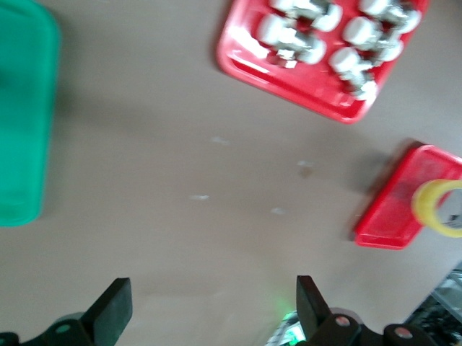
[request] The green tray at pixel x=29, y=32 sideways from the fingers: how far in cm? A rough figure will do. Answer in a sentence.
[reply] To be in line with the green tray at pixel x=29, y=32, the fingertips should slide 25 cm left.
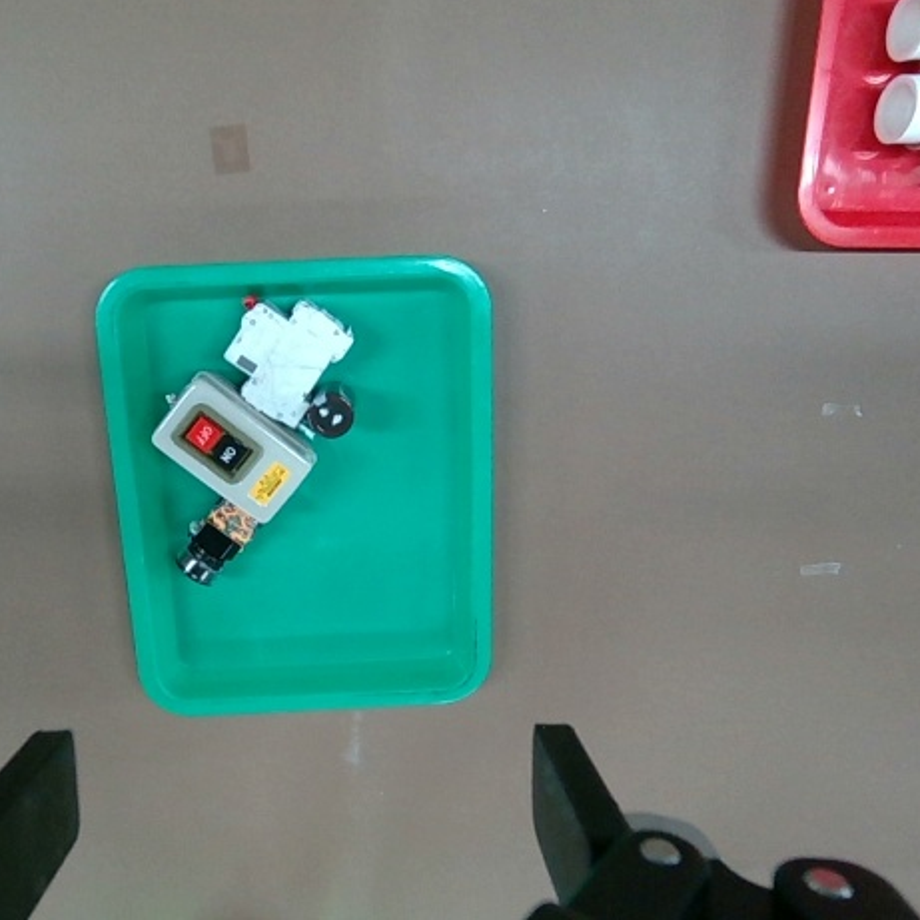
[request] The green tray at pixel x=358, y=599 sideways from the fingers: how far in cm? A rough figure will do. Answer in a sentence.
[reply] To be in line with the green tray at pixel x=358, y=599, the fingertips should slide 1 cm right.
